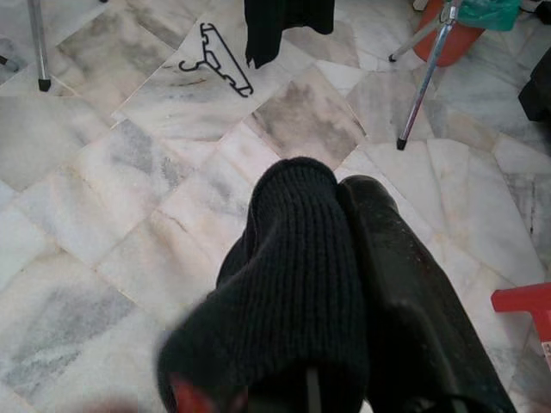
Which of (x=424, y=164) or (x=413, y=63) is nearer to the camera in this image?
(x=424, y=164)

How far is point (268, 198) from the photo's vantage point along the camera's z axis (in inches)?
3.02

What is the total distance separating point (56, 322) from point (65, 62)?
75.4 centimetres

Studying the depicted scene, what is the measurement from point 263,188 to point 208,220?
2.629ft

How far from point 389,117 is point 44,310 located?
106.5 cm

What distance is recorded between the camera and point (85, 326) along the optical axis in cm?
71.8

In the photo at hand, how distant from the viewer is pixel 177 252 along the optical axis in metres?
0.817

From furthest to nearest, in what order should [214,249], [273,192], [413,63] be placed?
1. [413,63]
2. [214,249]
3. [273,192]

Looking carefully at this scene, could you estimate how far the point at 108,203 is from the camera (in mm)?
848

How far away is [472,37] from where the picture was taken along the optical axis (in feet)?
3.811

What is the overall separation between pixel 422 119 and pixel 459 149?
0.151m

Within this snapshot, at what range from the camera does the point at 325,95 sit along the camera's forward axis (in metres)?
1.127

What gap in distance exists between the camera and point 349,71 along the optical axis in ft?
3.929

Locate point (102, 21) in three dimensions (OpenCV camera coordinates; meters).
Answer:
(-0.568, -0.588, 1.136)

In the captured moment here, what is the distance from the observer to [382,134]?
3.548ft

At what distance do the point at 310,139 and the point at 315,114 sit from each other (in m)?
0.101

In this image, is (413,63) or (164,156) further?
(413,63)

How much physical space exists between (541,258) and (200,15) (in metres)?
1.317

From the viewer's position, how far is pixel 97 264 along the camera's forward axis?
77.8 centimetres

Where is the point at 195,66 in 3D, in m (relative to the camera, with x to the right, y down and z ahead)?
(-0.255, -0.427, 1.101)

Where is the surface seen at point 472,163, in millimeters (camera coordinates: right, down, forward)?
(615, -117, 1081)

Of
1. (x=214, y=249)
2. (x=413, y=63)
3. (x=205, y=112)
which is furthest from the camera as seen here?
(x=413, y=63)
